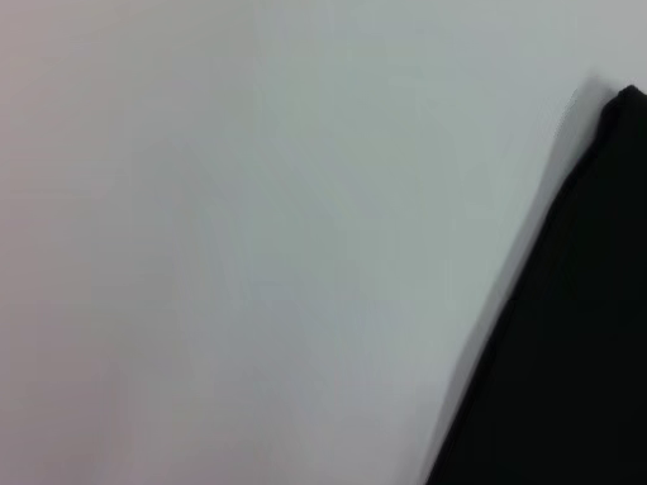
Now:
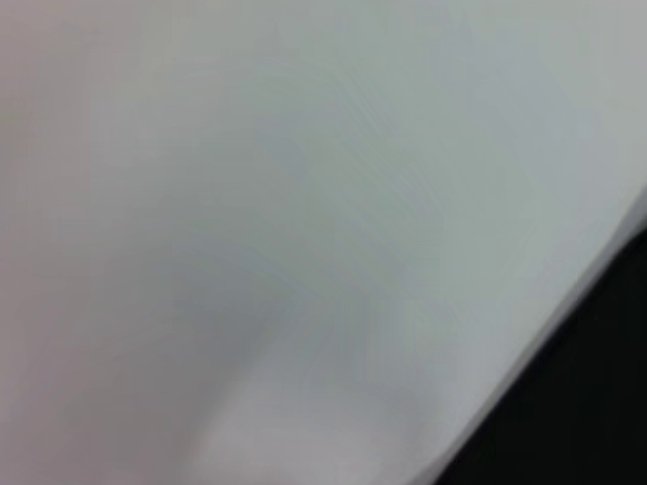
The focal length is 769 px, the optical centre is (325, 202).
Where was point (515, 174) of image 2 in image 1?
[387, 173]
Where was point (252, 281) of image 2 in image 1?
[90, 430]
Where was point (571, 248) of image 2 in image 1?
[489, 222]
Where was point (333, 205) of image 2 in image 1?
[165, 308]
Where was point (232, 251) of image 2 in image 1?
[54, 409]
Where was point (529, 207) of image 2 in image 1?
[418, 201]
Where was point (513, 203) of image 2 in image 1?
[395, 206]
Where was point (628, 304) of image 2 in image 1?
[580, 255]
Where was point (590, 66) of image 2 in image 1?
[447, 12]
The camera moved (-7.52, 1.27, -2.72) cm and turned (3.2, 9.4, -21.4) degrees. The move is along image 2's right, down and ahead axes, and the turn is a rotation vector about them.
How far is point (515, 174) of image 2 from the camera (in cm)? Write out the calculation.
Match in image 1: (387, 173)
Lens distortion: small
With the camera's turn undone = (387, 173) rotated by (-3.2, -9.4, 21.4) degrees = (262, 216)
Disparity in x = 262 - 515 = -253 px
Pixels from centre = 262 - 325 = -63 px
Depth = (focal length · move right - pixels from centre · move ahead) / disparity = (769 · (-7.52) - (-63) · (-2.72)) / (-253) = (-5782.88 - 171.36) / (-253) = -5954.24 / (-253) = 23.5 cm
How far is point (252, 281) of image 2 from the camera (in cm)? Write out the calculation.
Match in image 1: (90, 430)
Lens distortion: small
With the camera's turn undone = (90, 430) rotated by (-3.2, -9.4, 21.4) degrees = (-143, 360)
Disparity in x = -143 - 252 = -395 px
Pixels from centre = -143 - 325 = -468 px
Depth = (focal length · move right - pixels from centre · move ahead) / disparity = (769 · (-7.52) - (-468) · (-2.72)) / (-395) = (-5782.88 - 1272.96) / (-395) = -7055.84 / (-395) = 17.9 cm
